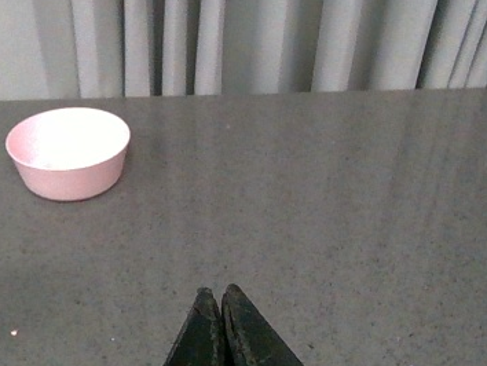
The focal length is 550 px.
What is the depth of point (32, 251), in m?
0.460
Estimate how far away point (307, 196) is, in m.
0.527
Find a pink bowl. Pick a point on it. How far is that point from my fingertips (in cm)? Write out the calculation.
Where the fingertips would meet: at (216, 301), depth ~ 10.0 cm
Pink bowl: at (68, 152), depth ~ 58.2 cm
Ahead = object depth - fingertip depth = 58.2 - 10.0 = 48.2 cm
Right of the fingertips ~ -12.0 cm
Down from the fingertips ~ -5.1 cm
Straight-line distance = sqrt(ahead**2 + right**2 + down**2) = sqrt(48.2**2 + (-12.0)**2 + (-5.1)**2) = 49.9 cm
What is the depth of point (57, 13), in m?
0.650
